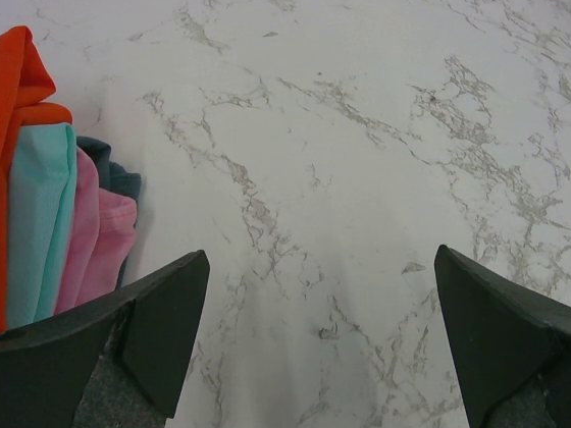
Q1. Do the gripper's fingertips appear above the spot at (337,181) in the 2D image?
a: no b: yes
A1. a

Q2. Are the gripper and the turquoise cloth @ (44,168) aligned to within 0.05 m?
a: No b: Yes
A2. a

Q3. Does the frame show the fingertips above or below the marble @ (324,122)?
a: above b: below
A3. b

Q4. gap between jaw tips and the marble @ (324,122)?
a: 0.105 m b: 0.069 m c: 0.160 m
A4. c

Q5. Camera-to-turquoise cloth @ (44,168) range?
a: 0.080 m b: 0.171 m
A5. b

